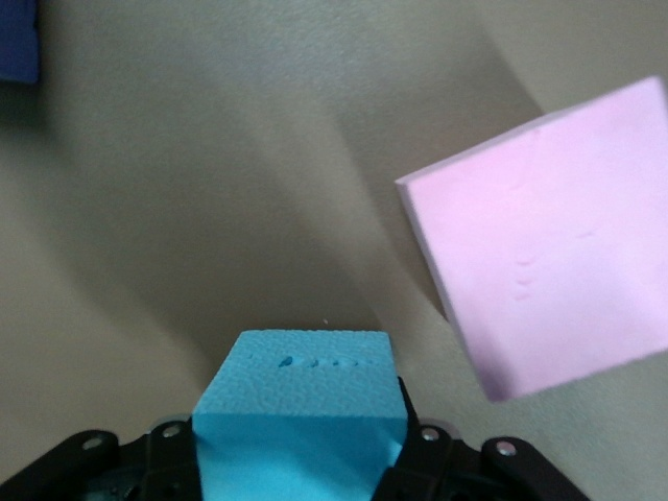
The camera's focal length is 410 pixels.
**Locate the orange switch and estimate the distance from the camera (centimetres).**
I can't find the orange switch in this picture.

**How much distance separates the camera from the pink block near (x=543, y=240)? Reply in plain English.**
Somewhere near 9.7 centimeters.

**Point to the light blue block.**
(x=300, y=403)

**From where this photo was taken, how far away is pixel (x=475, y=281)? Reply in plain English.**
About 10.0 centimeters from the camera.

